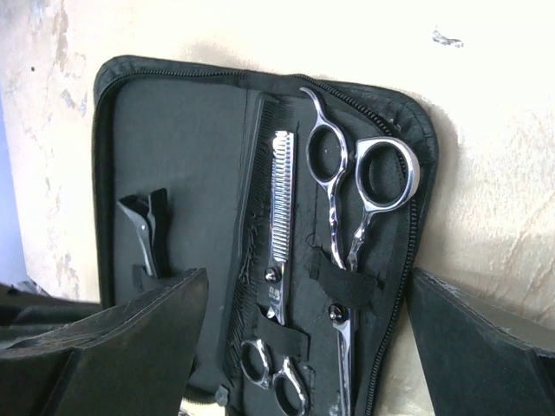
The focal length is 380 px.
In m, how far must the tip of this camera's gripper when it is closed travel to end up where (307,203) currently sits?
0.037

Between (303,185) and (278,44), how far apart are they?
0.072m

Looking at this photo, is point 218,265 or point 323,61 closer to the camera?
point 323,61

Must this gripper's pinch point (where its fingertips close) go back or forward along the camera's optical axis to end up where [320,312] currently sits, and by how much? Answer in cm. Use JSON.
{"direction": "forward", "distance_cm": 2.6}

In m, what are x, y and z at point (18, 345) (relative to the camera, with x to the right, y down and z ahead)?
(-0.049, 0.026, 0.075)

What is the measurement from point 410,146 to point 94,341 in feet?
0.372

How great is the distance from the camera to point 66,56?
15.19 inches

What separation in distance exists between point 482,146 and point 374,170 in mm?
39

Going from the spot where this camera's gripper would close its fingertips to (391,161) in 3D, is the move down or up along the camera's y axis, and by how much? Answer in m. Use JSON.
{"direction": "up", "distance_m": 0.046}

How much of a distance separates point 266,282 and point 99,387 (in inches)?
4.91

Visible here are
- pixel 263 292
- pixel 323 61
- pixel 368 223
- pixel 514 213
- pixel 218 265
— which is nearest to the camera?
pixel 514 213

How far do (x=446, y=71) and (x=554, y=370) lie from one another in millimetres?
106

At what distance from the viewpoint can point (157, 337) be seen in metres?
0.099

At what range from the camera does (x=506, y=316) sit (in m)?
0.089

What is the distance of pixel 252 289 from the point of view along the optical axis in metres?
0.204

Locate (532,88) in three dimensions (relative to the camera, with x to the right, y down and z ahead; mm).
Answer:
(79, -37, 111)

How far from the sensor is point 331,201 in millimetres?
155

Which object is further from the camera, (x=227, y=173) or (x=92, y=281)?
(x=92, y=281)

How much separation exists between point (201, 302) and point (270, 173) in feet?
0.232

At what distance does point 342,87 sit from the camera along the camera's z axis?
15.4 centimetres

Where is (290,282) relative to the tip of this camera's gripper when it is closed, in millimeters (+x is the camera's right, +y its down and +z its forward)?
(-4, 9, 37)

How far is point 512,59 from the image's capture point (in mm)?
113

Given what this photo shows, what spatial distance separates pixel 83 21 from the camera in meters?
0.345

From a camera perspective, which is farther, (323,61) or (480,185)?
(323,61)

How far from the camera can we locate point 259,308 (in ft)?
0.663

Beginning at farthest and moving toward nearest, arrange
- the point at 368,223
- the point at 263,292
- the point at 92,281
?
the point at 92,281, the point at 263,292, the point at 368,223

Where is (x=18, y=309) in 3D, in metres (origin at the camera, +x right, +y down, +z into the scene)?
(-0.167, 0.066, 0.256)
